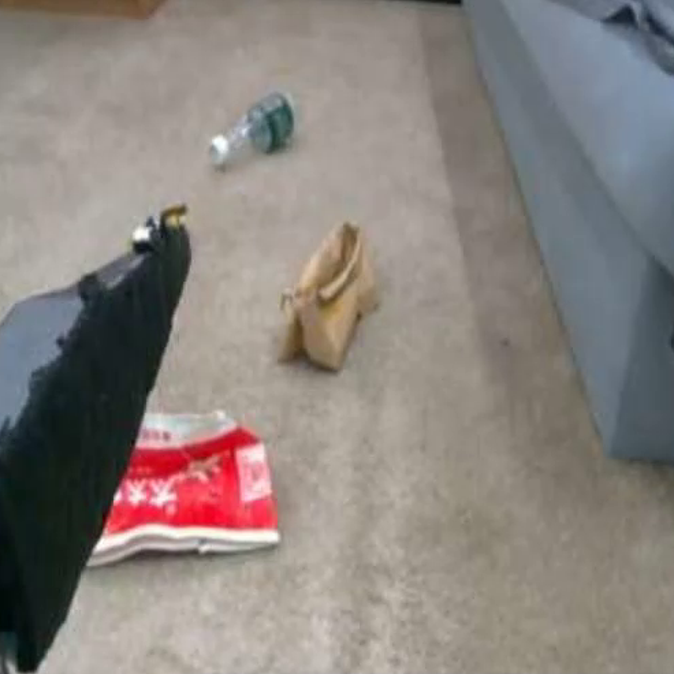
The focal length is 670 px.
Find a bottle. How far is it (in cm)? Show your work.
Position in the image: (265, 127)
Edges: (212, 160), (293, 110)
Size in pixels = √((293 − 212)² + (160 − 110)²) = 95 px
Real size ≈ 15.7 cm
Depth = focal length × real size / size in pixels = 670 × 15.7 / 95 = 110.7 cm
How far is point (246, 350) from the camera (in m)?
0.749
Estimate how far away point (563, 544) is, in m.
0.593
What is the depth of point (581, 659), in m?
0.515
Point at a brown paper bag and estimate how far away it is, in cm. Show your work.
Position in the image: (334, 294)
Edges: (300, 282), (359, 316)
Size in pixels = √((359 − 300)² + (316 − 282)²) = 68 px
Real size ≈ 7.8 cm
Depth = focal length × real size / size in pixels = 670 × 7.8 / 68 = 76.9 cm
